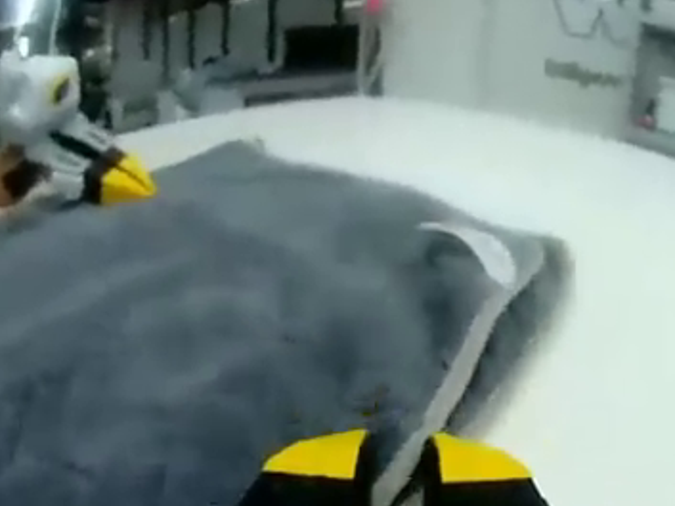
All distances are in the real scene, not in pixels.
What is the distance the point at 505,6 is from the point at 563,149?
2.095 metres

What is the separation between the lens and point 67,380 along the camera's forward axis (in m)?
0.141

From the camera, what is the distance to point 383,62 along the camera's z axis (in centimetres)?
270.1

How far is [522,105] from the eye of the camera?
2228 mm

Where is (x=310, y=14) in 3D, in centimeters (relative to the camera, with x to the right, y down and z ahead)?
(-32.5, -236.9, 353.4)

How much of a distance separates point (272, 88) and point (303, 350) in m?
2.436

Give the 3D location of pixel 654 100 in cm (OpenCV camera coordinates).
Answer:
(153.1, -76.1, 142.9)

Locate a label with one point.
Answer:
(480,254)

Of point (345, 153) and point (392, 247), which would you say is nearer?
point (392, 247)

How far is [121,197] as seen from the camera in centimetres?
33.9

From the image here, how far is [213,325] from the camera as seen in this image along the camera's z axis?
0.590 ft

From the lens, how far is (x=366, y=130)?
62.8cm

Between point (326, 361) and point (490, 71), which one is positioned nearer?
point (326, 361)

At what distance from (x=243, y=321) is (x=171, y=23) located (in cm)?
608.7

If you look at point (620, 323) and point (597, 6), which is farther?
point (597, 6)

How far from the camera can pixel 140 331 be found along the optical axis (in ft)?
0.575

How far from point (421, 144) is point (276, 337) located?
0.444m

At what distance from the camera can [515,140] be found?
61.0cm
